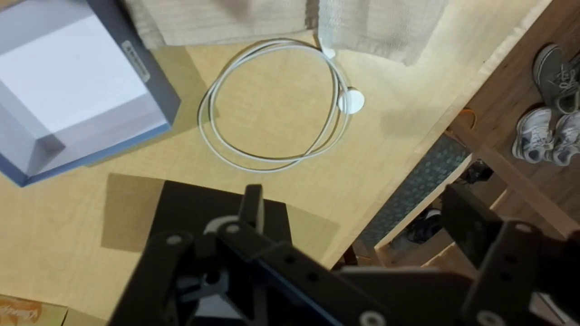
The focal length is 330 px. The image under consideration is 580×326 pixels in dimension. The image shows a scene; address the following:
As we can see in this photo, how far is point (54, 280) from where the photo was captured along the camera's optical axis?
46.3 centimetres

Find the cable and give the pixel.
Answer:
[351,101]

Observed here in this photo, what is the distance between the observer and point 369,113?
14.65 inches

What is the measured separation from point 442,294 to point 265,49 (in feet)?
0.909

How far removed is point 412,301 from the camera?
8.4cm

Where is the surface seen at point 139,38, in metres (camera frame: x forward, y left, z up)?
(0.285, 0.131, 0.108)

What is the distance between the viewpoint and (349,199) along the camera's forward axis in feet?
1.459

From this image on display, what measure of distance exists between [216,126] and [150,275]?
279 mm

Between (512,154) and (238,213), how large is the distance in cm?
151.0

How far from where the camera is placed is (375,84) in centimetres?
35.2

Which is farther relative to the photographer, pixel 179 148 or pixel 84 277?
pixel 84 277

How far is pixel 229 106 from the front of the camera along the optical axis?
346 millimetres

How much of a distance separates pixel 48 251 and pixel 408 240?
149.2 cm

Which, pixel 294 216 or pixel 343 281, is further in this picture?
pixel 294 216

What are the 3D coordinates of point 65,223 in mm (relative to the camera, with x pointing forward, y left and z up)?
(409, 278, -74)

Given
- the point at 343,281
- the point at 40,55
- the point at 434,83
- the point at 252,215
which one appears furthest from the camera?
the point at 434,83

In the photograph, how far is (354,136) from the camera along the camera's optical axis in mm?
388

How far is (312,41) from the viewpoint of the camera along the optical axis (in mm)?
318
